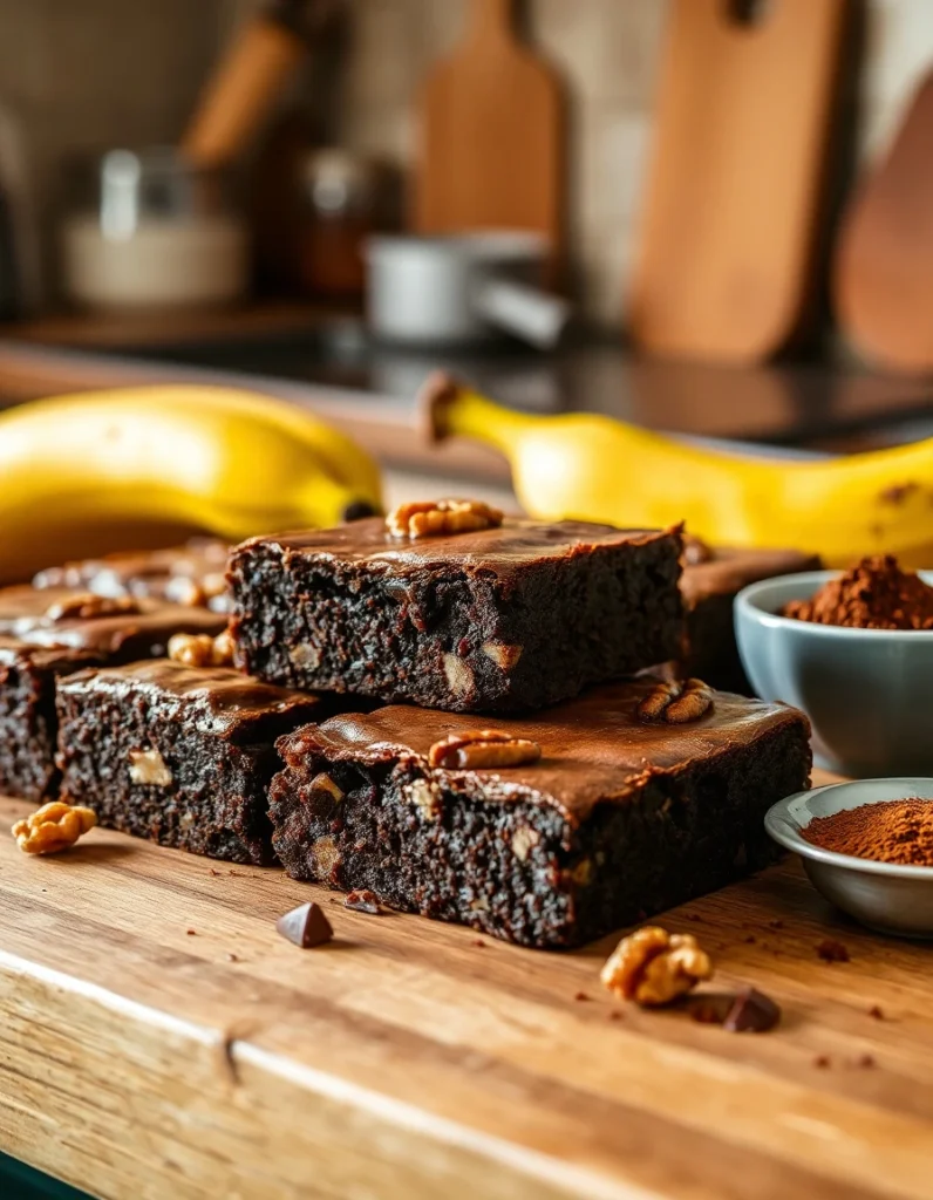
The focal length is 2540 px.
the scattered walnut at pixel (441, 517) observed depth	545 mm
depth reading for the spot at pixel (554, 574)	517 mm
range the brownie at pixel (543, 811) to the scattered walnut at pixel (441, 517)	97 mm
distance camera to the brownie at pixel (543, 811)	468 mm
